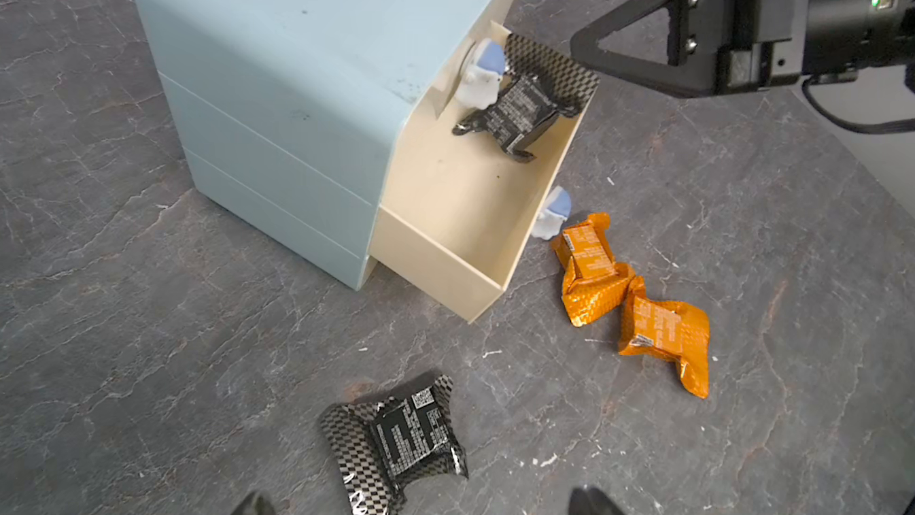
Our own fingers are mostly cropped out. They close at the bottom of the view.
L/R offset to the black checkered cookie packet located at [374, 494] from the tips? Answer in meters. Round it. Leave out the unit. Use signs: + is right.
-0.03
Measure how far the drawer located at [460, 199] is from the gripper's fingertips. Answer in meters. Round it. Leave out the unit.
0.22
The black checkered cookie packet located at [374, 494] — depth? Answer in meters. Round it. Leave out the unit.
0.26
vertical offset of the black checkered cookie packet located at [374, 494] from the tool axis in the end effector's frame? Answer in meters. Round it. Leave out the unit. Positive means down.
0.14
